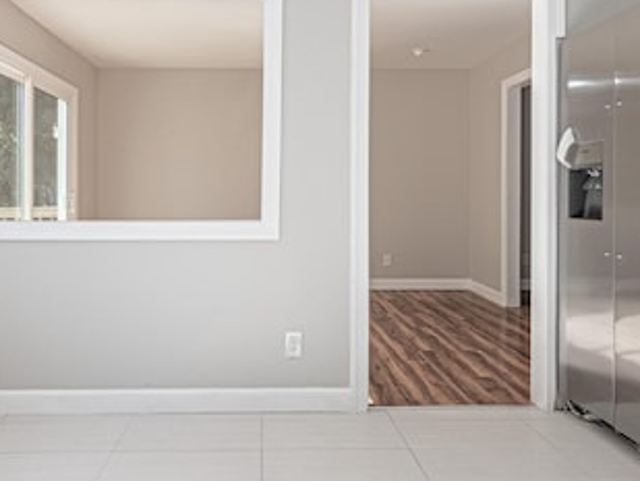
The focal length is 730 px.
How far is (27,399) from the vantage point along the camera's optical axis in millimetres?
3423

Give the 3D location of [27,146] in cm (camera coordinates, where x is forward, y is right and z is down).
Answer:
(575, -236, -76)

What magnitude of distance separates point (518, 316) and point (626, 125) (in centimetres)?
381

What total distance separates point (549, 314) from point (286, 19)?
188 centimetres

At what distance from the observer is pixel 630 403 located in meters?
2.97

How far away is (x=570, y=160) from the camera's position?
11.2 feet

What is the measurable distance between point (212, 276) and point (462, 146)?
533 cm

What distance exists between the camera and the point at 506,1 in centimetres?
522

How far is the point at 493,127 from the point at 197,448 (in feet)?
17.4

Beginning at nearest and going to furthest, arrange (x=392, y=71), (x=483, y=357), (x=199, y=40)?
1. (x=483, y=357)
2. (x=199, y=40)
3. (x=392, y=71)

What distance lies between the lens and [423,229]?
8207mm

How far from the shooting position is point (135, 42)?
6.76 metres

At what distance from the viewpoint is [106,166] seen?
835 cm

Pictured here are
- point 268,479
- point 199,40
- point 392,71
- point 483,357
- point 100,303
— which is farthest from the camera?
point 392,71

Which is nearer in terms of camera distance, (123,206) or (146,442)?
(146,442)

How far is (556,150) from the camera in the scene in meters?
3.55

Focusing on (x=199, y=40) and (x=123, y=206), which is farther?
(x=123, y=206)

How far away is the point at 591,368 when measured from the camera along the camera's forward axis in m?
3.29

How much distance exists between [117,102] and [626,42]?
6.52m

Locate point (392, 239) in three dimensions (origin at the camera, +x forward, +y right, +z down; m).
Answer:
(8.18, 0.79, -0.02)

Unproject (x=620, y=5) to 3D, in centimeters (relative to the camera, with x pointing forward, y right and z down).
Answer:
(357, 145, -114)

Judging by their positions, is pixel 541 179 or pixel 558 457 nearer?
pixel 558 457

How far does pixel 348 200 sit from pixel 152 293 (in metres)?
1.04
